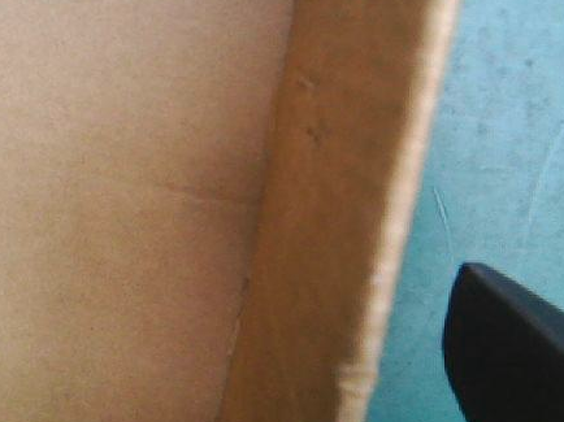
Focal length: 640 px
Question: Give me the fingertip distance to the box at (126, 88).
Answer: about 7.3 centimetres

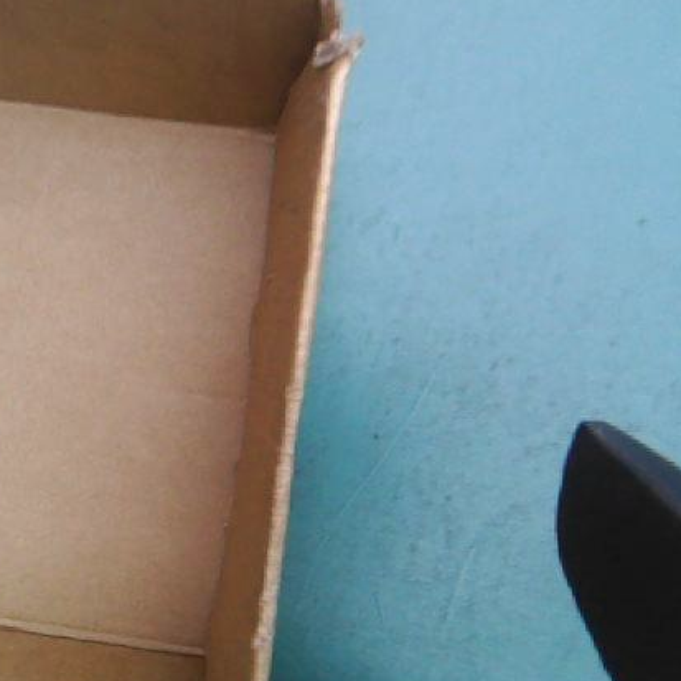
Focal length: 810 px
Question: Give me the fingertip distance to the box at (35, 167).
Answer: about 19.0 centimetres

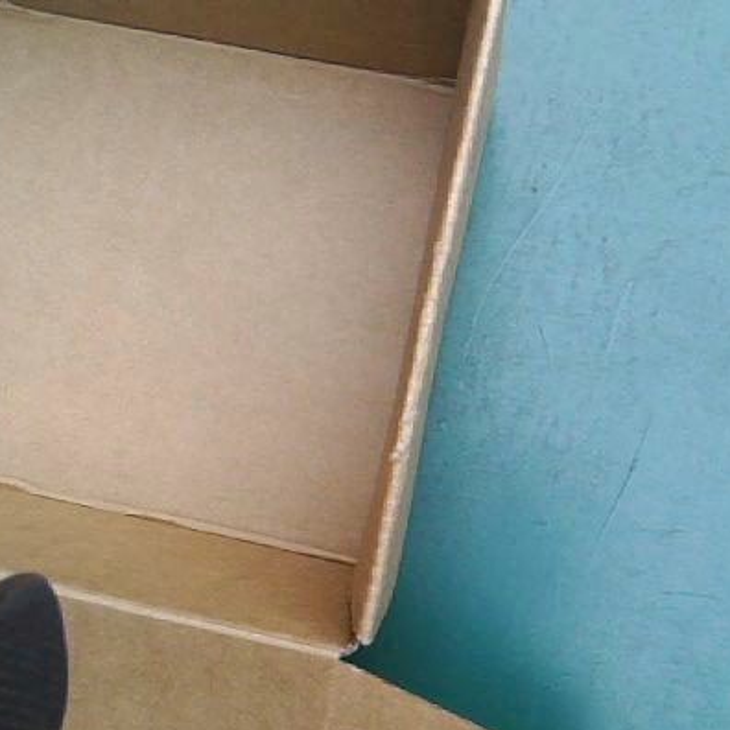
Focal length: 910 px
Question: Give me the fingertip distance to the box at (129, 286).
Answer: about 24.6 centimetres

